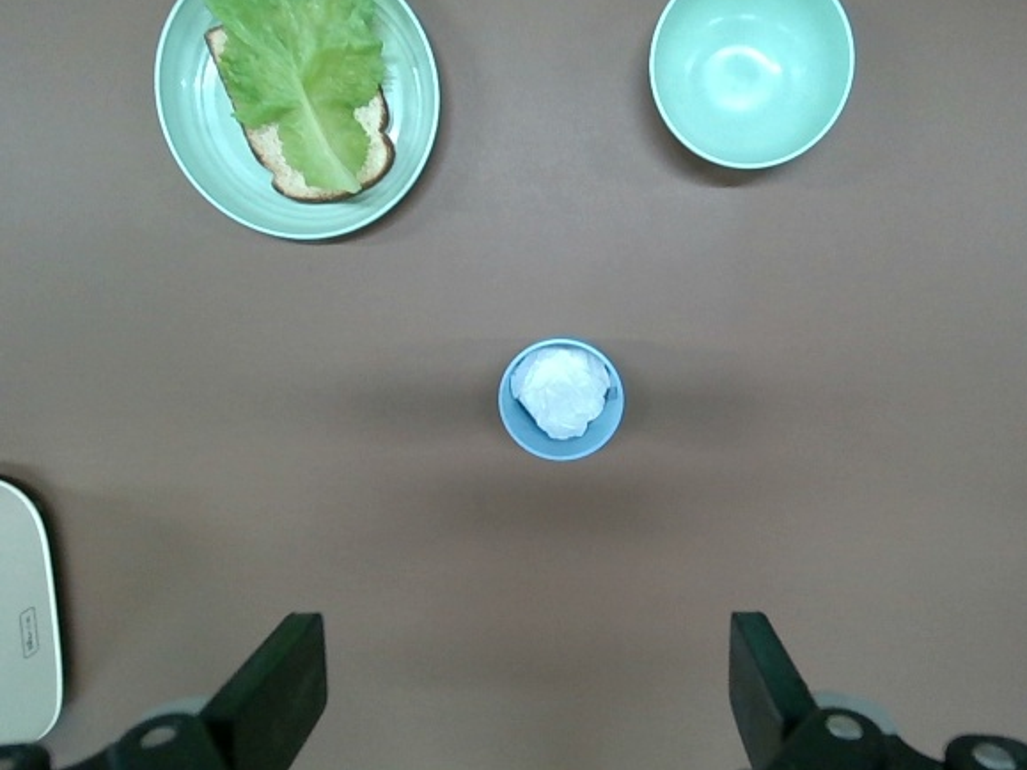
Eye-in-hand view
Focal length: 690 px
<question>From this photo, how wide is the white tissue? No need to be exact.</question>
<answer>6 cm.</answer>
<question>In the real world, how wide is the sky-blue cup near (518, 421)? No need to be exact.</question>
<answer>9 cm.</answer>
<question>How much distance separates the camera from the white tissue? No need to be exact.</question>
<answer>49 cm.</answer>
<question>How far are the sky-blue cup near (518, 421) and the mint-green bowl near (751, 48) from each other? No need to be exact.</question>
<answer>32 cm.</answer>
